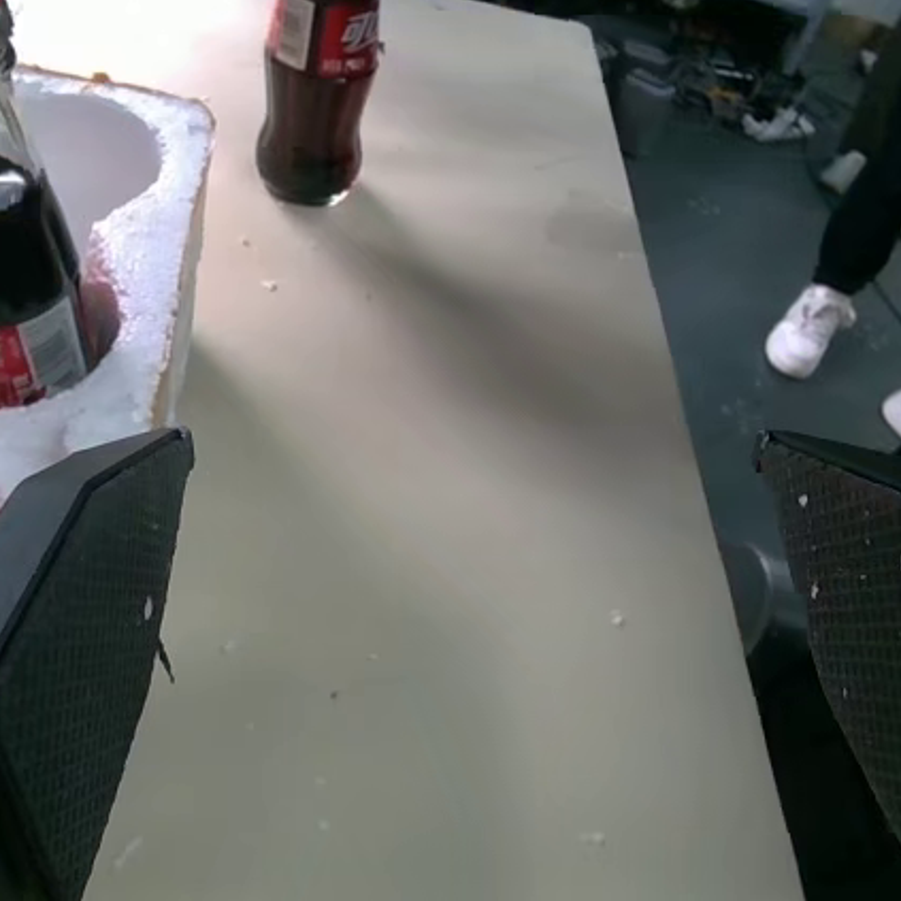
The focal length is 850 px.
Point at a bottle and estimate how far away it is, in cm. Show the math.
Position in the image: (324, 26)
Opposite edges: (269, 36), (380, 45)
Apparent size = √((380 − 269)² + (45 − 36)²) = 111 px
Physical size ≈ 5.2 cm
Distance = focal length × physical size / apparent size = 850 × 5.2 / 111 = 39.8 cm
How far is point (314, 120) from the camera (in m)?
0.408
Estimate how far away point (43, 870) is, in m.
0.063
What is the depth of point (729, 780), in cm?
27.8
